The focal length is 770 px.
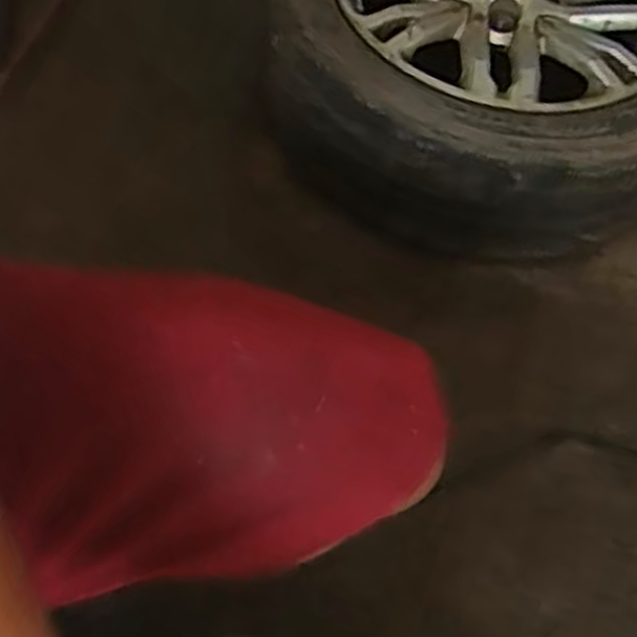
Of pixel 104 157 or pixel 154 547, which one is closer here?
pixel 154 547

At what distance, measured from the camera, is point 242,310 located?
1.481ft

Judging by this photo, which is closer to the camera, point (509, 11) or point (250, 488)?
point (250, 488)

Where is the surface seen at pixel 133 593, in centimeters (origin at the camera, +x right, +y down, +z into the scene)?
(-18.2, 27.0, 73.4)

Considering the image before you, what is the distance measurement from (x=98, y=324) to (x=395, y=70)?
1.653 feet

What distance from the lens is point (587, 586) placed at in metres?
0.772

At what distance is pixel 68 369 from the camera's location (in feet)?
1.390

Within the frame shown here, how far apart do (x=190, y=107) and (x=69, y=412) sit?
2.283 feet

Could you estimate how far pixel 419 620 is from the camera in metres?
0.726

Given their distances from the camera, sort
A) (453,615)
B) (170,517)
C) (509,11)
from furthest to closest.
(509,11)
(453,615)
(170,517)

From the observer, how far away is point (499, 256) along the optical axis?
920 millimetres

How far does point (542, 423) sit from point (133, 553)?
0.547 meters

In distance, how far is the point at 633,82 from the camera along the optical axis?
2.786 feet

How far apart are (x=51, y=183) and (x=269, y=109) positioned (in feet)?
0.959

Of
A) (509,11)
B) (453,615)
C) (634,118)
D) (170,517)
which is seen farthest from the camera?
(509,11)

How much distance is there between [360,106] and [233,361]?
45.6 centimetres

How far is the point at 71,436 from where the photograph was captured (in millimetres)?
414

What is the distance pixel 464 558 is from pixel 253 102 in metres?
0.577

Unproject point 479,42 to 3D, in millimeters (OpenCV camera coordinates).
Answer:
(178, -309, 898)

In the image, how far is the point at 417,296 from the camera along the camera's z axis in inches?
35.27

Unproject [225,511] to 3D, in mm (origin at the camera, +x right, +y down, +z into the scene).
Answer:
(-53, 108, 422)

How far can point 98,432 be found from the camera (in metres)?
0.415

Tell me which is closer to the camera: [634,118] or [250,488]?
[250,488]
